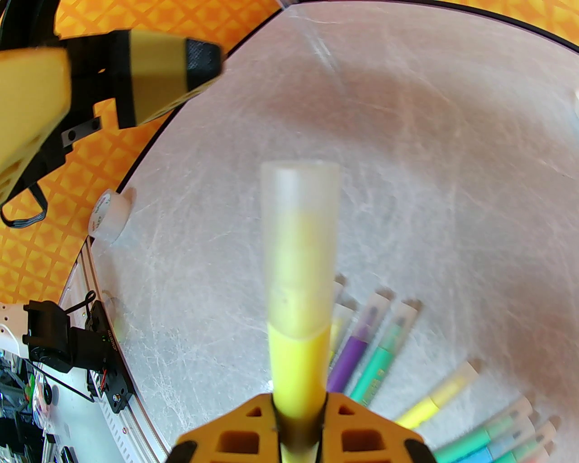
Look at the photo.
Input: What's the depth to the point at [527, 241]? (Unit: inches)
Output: approx. 6.9in
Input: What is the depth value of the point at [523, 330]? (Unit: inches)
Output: approx. 6.3in
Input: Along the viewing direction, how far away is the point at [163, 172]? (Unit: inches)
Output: approx. 18.0in
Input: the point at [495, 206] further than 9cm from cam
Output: yes
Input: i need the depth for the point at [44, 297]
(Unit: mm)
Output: approx. 531mm
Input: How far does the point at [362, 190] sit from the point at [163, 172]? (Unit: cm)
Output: approx. 34.7cm
